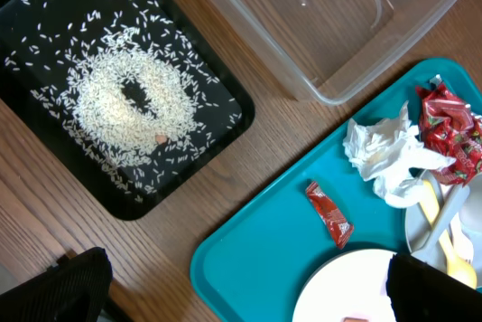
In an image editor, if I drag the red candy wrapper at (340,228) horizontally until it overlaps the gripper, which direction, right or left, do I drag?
left
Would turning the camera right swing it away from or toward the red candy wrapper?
toward
